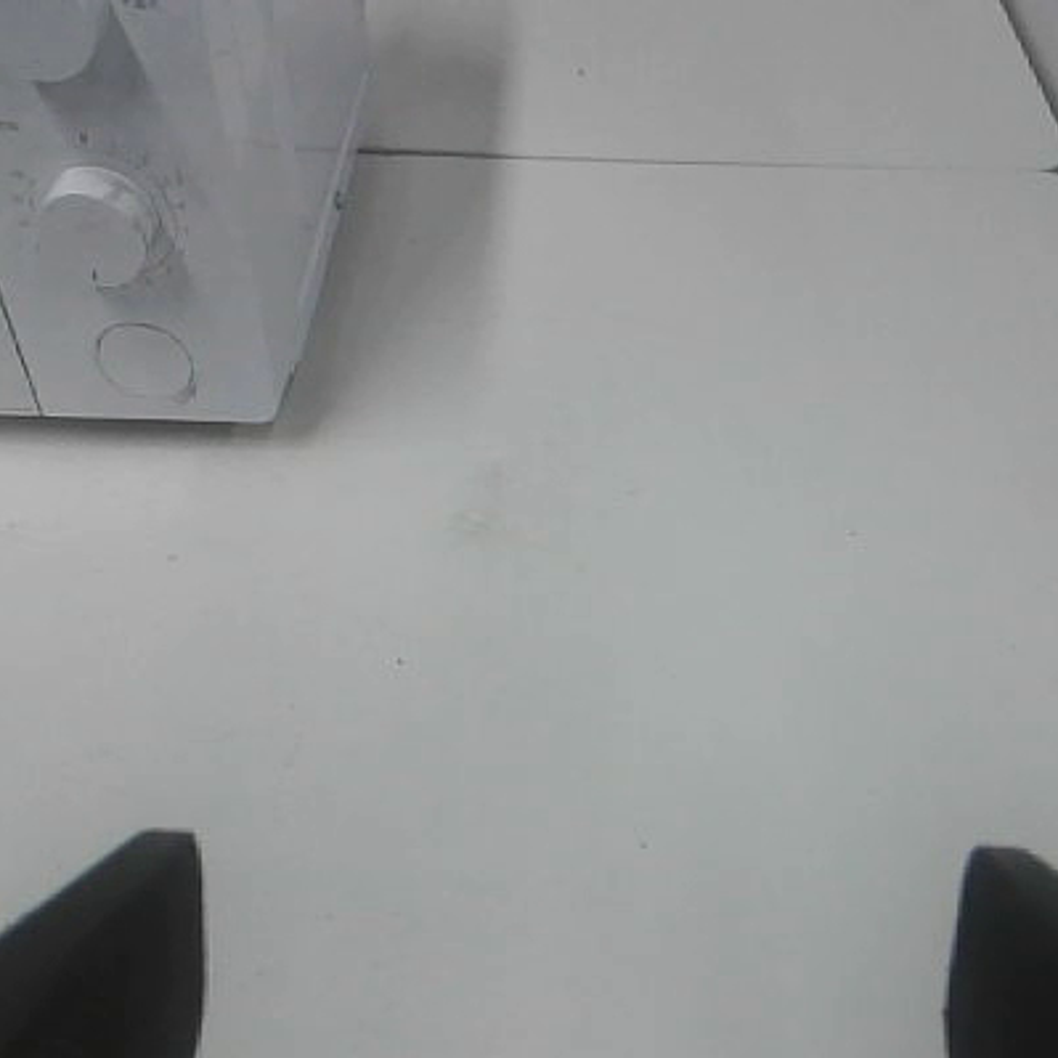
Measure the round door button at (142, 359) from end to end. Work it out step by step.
True size ≈ 3.4 cm
Opposite edges: (97, 353), (192, 367)
Apparent size = √((192 - 97)² + (367 - 353)²) = 96 px
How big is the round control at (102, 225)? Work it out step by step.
True size ≈ 4.0 cm
Opposite edges: (102, 168), (102, 287)
Apparent size = 287 - 168 = 119 px
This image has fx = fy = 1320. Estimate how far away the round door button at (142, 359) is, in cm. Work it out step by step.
Depth = focal length × true size / apparent size = 1320 × 3.4 / 96 = 46.8 cm
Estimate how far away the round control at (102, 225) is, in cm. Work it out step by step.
Depth = focal length × true size / apparent size = 1320 × 4.0 / 119 = 44.4 cm
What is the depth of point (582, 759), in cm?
42.9
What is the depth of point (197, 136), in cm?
43.7
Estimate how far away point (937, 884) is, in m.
0.40
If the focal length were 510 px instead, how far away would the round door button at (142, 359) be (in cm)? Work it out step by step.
Depth = focal length × true size / apparent size = 510 × 3.4 / 96 = 18.1 cm
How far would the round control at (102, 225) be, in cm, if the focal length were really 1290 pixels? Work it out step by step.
Depth = focal length × true size / apparent size = 1290 × 4.0 / 119 = 43.4 cm
